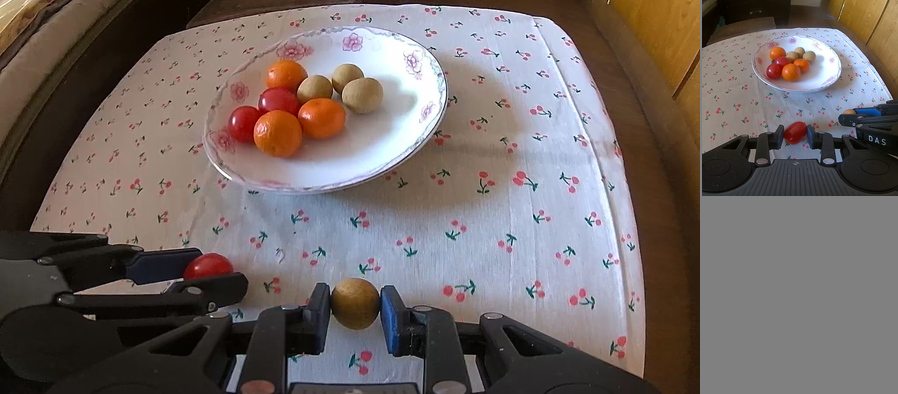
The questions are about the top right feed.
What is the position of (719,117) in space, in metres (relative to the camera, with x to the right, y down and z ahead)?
(-0.147, 0.034, 0.165)

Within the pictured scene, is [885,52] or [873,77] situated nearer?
[873,77]

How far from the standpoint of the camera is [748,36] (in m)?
0.311

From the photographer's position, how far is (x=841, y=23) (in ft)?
2.719

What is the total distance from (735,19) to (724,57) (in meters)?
0.721

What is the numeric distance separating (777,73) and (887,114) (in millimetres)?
199

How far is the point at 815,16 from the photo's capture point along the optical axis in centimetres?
110.7

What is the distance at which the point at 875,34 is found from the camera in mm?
549

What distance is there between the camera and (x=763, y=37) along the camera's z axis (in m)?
0.310

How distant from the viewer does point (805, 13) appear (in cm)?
109.3

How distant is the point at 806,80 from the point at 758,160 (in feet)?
0.611

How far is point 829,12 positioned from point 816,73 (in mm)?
1146

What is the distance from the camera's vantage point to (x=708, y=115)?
16.1 cm

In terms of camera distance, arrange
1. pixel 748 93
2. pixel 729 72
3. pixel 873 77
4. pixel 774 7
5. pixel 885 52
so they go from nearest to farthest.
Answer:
pixel 748 93
pixel 729 72
pixel 873 77
pixel 885 52
pixel 774 7

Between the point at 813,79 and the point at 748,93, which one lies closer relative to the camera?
the point at 748,93

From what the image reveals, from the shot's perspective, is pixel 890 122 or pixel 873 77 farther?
pixel 873 77

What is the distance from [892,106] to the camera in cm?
12.1

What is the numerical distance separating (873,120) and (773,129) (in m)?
0.146

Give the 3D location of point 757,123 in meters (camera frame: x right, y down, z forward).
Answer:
(-0.070, 0.042, 0.175)

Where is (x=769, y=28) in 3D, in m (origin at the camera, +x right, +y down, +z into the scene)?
(-0.111, -0.258, 0.347)

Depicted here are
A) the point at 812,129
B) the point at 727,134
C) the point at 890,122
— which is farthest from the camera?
the point at 727,134

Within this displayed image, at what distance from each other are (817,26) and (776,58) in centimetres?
97.4

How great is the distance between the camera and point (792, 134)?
140 mm
